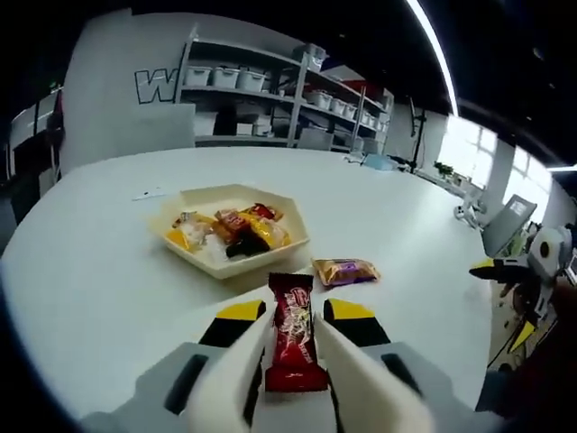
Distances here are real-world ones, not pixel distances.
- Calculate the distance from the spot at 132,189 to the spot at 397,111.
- approximately 575.1 cm
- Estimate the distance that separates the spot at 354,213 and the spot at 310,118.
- approximately 322.1 cm
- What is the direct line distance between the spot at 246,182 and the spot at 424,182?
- approximately 131.4 cm
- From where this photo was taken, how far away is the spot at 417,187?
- approximately 89.4 cm
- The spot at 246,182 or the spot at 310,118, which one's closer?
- the spot at 246,182
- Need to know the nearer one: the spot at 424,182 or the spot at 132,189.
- the spot at 132,189
